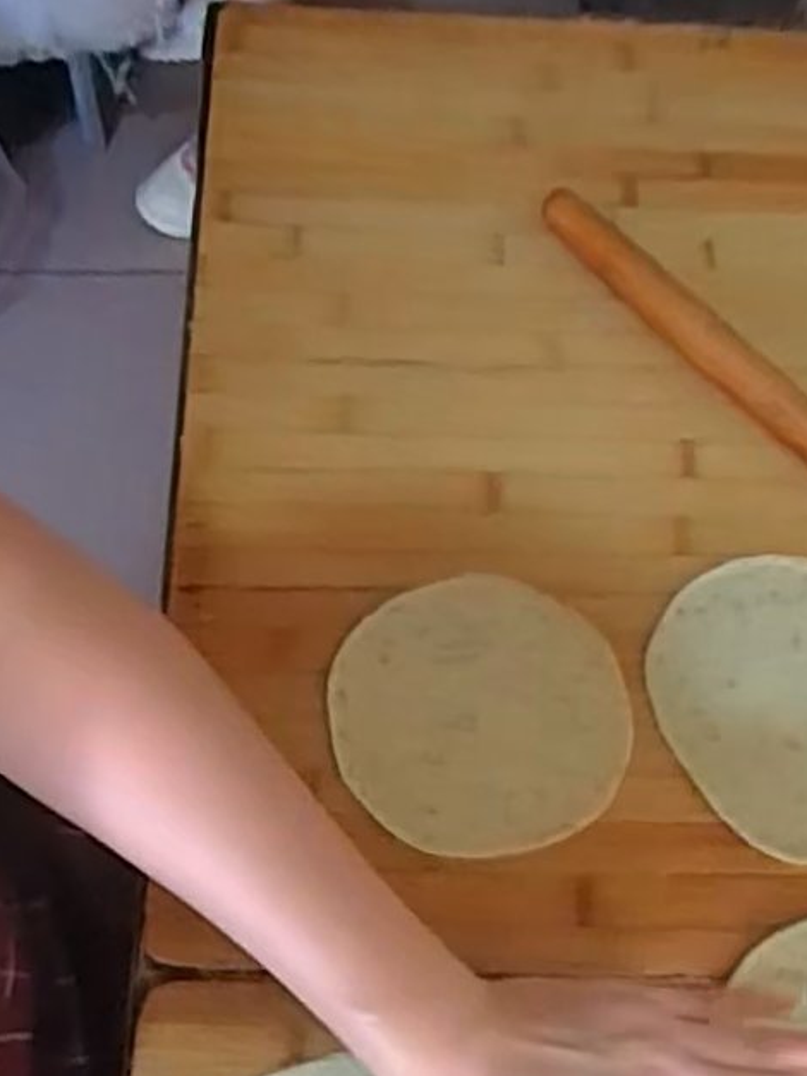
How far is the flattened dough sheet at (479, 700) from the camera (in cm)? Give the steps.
Edges: (326, 720), (633, 720)
True span ≈ 13.6 cm
Span in the image = 633 - 326 = 307 px
Focal length ≈ 1120 px
Depth = focal length × true span / span in the image = 1120 × 13.6 / 307 = 49.6 cm
